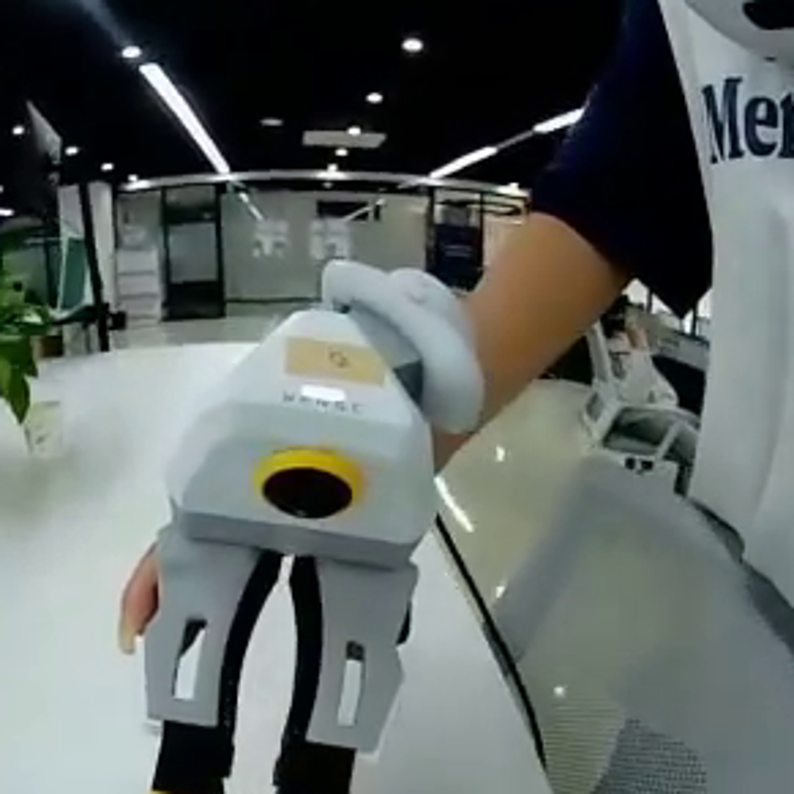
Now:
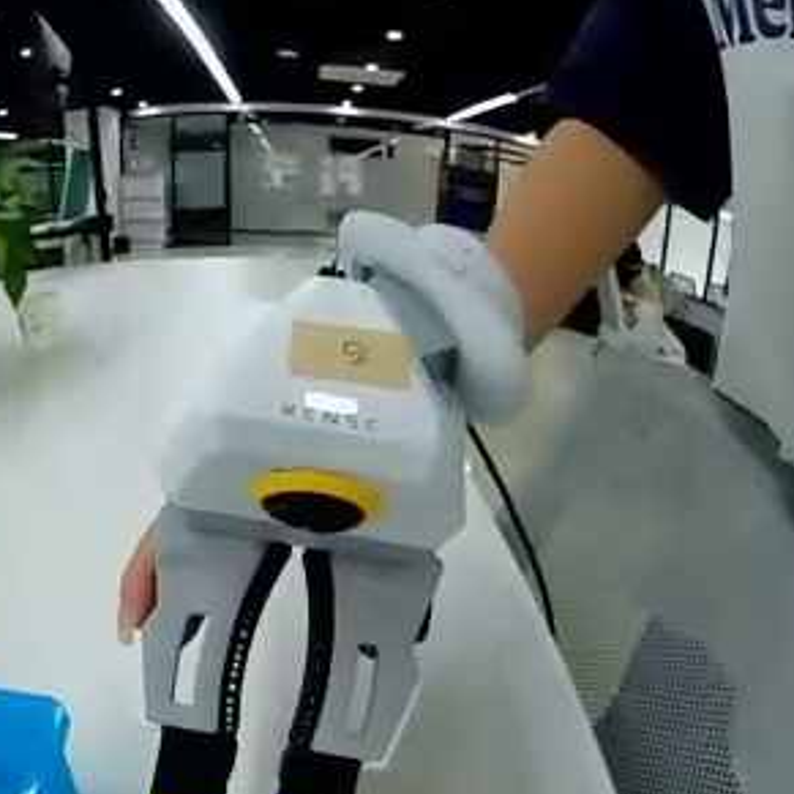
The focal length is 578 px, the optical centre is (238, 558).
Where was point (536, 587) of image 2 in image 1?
[515, 691]
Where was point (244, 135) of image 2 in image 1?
[233, 204]
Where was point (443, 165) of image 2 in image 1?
[429, 222]
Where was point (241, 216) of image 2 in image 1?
[234, 286]
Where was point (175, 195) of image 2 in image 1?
[169, 268]
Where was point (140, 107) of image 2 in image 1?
[131, 181]
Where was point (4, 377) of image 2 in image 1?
[12, 489]
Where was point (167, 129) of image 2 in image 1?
[158, 202]
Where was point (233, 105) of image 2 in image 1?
[221, 175]
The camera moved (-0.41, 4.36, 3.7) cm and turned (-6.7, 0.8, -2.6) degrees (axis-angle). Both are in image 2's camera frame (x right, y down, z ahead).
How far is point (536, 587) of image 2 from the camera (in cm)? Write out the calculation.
Match in image 1: (515, 691)
Lens distortion: too large to triangulate
Depth ≈ 35.1 cm
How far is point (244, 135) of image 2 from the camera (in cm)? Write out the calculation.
Match in image 1: (233, 204)
Lens distortion: too large to triangulate
Depth ≈ 512.1 cm
